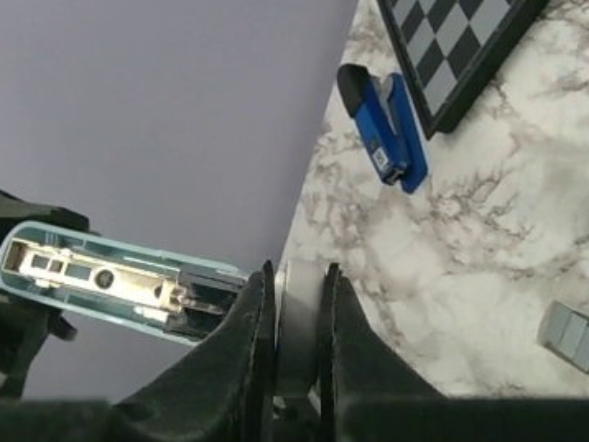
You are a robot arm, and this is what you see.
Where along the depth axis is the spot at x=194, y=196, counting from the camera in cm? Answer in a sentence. The spot at x=194, y=196 sits 83.0 centimeters from the camera.
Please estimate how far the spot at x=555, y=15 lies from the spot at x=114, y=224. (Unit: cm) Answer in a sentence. distance from the spot at x=555, y=15 to the spot at x=114, y=224 is roughly 56.7 centimeters
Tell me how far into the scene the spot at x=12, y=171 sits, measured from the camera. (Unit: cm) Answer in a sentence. The camera sees the spot at x=12, y=171 at a depth of 76.3 centimeters.
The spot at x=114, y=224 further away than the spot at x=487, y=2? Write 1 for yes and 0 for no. 1
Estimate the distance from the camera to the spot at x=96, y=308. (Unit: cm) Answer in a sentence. From where the picture was taken, the spot at x=96, y=308 is about 23.9 centimeters away.
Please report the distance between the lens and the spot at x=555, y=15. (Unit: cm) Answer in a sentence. The camera sees the spot at x=555, y=15 at a depth of 44.2 centimeters.
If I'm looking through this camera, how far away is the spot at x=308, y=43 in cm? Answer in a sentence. The distance between the lens and the spot at x=308, y=43 is 83.0 centimeters.
